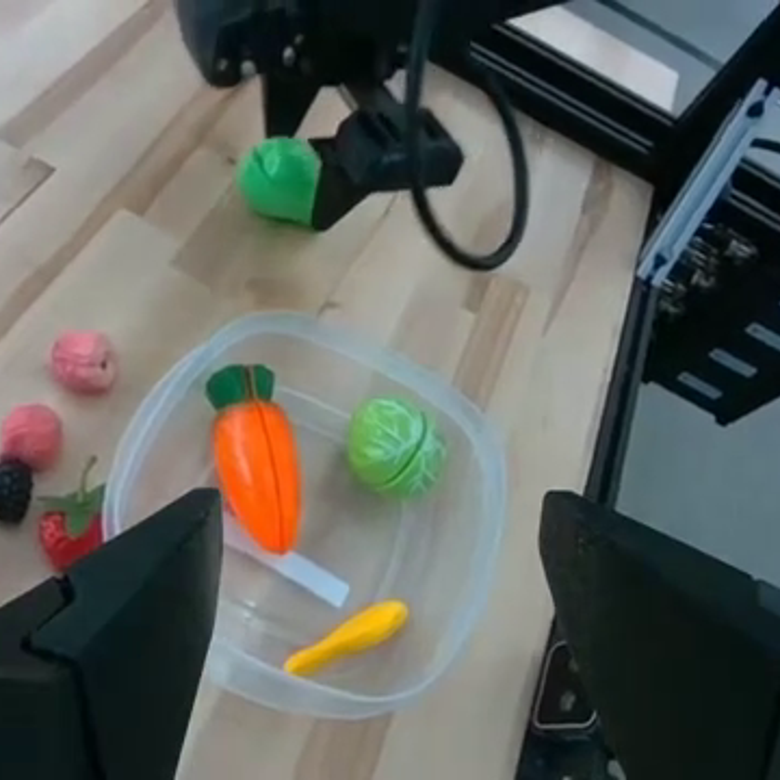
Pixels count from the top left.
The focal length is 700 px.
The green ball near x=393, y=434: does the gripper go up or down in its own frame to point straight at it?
In the gripper frame, the vertical direction toward the green ball near x=393, y=434 is down.
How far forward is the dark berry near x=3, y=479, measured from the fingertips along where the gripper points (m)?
About 0.176 m, forward only.
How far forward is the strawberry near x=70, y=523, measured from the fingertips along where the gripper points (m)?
About 0.161 m, forward only.
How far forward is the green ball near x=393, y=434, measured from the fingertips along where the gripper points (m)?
About 0.216 m, forward only.
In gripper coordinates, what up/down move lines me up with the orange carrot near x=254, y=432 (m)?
Go 0.070 m down.
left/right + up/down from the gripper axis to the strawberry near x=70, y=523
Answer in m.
It's 0.115 m left and 0.095 m down in the gripper's frame.
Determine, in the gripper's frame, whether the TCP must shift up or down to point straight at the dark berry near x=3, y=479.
In the gripper's own frame, the vertical direction toward the dark berry near x=3, y=479 is down.
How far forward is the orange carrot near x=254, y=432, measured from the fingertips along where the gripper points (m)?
About 0.201 m, forward only.
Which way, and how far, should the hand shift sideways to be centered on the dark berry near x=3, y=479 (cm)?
Best guess: 14.8 cm left.
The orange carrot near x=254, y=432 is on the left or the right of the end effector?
Left for the orange carrot near x=254, y=432.
